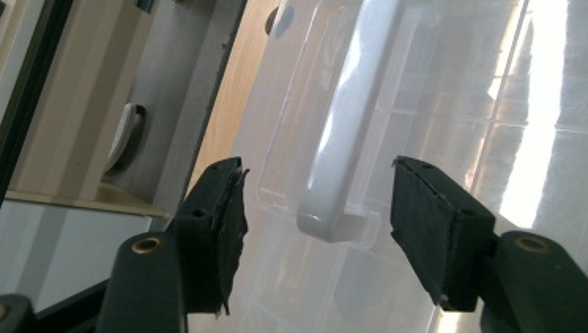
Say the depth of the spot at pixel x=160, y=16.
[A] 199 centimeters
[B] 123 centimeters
A
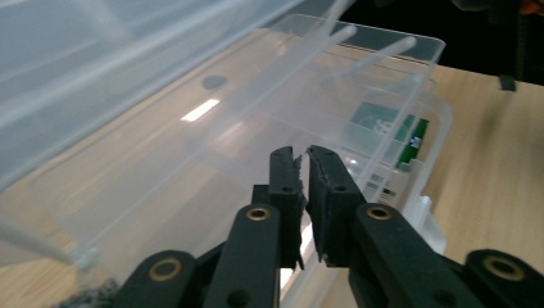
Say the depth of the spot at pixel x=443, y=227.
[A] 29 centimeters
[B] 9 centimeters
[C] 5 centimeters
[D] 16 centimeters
A
